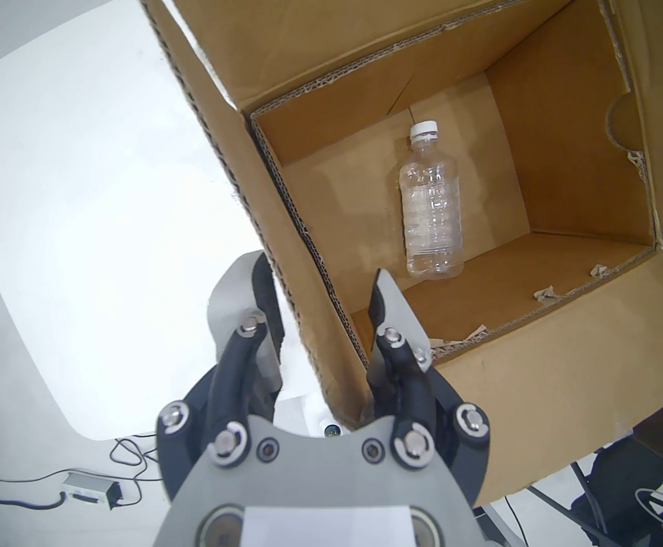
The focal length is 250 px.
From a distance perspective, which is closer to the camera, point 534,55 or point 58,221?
point 534,55

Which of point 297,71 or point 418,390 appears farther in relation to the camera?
point 297,71

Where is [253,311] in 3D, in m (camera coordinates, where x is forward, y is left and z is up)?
(0.091, 0.025, -0.013)

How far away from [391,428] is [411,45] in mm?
229

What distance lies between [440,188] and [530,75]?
0.499 ft

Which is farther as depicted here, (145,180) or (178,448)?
(145,180)

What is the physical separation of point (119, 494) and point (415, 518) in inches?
71.73

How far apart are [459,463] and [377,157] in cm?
32.4

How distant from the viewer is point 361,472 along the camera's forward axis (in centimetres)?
5.4

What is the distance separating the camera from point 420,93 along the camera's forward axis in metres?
0.269

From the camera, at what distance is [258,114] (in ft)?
0.552

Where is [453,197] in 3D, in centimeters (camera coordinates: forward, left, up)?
(28.1, -15.2, 9.0)

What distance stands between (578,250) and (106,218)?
0.570 metres

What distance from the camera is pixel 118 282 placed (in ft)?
1.103

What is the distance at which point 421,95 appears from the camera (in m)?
0.278

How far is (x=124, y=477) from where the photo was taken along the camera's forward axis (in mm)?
1082

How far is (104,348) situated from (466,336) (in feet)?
1.575

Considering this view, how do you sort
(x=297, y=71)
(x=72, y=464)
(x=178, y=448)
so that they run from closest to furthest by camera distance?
(x=178, y=448)
(x=297, y=71)
(x=72, y=464)

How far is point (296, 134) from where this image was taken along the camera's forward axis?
231 mm

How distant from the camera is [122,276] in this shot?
33.5cm

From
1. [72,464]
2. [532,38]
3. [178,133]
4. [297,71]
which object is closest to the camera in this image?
[297,71]

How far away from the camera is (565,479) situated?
4.063ft

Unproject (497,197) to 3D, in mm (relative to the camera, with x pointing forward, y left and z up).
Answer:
(329, -240, 107)
